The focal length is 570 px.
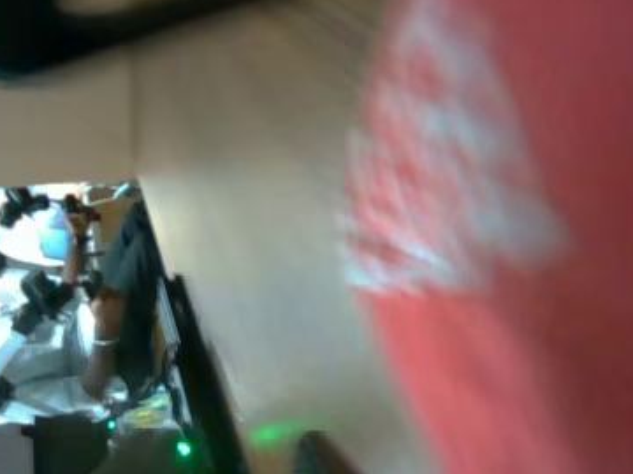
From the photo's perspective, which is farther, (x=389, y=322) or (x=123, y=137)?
(x=123, y=137)

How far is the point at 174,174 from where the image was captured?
53.6 centimetres

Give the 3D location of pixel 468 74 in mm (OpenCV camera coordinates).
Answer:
(39, -42, 157)

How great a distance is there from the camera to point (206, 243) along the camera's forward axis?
444mm

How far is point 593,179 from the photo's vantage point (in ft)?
0.42

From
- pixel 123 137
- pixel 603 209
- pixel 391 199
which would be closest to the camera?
pixel 603 209

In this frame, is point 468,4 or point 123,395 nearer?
point 468,4

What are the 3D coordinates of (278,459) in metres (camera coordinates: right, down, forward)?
(-0.023, 0.133, 0.339)

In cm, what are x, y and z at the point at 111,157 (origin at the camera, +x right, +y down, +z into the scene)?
(-30.3, -11.9, 81.2)

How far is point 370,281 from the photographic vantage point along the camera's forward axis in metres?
0.21

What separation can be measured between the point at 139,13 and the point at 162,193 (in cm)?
49.8

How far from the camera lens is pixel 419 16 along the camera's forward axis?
172 mm

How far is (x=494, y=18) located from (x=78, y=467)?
0.38 meters

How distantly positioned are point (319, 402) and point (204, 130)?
0.22m

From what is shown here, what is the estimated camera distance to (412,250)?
18.9cm

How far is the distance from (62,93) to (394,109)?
2.269 feet

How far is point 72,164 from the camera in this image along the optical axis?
794mm

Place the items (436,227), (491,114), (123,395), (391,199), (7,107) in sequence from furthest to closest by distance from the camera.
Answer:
(123,395), (7,107), (391,199), (436,227), (491,114)

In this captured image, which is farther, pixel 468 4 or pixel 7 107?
pixel 7 107

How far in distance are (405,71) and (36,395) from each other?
5.728 ft

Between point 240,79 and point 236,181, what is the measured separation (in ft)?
0.21

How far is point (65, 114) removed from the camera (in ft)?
2.50

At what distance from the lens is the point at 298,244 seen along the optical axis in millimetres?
275
